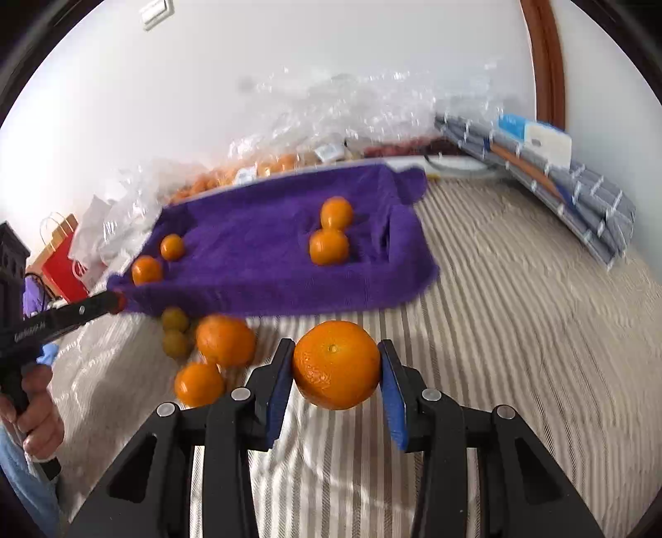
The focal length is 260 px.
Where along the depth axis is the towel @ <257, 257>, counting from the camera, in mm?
250
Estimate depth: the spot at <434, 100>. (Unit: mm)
316
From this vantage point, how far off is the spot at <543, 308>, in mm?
146
